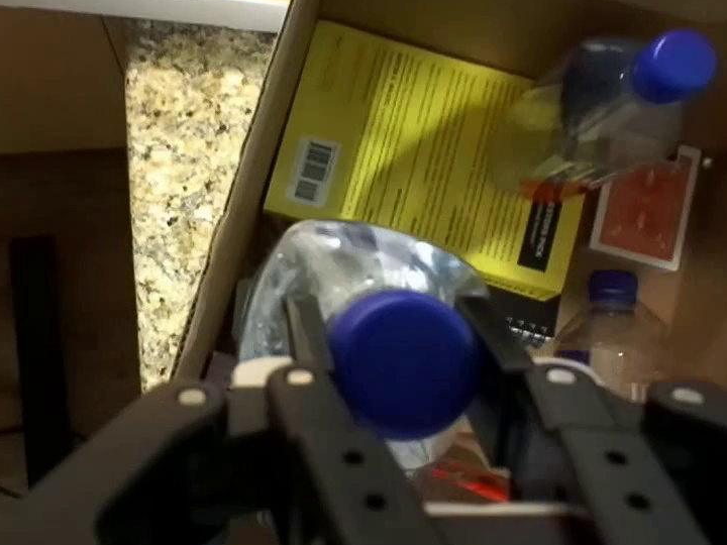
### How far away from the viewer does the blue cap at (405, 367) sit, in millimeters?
155 millimeters

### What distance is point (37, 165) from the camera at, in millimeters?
1329 millimeters

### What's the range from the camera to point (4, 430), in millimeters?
1276 millimeters

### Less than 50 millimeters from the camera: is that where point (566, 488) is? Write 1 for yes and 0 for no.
0

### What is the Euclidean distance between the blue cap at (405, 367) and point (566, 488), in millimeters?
52 millimeters

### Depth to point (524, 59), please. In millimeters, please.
507 millimeters

